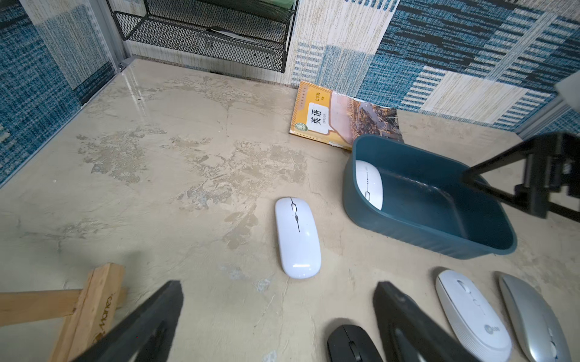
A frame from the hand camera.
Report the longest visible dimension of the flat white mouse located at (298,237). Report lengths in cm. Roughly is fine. 11 cm
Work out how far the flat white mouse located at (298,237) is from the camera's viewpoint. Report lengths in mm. 266 mm
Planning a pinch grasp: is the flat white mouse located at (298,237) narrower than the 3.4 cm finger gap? no
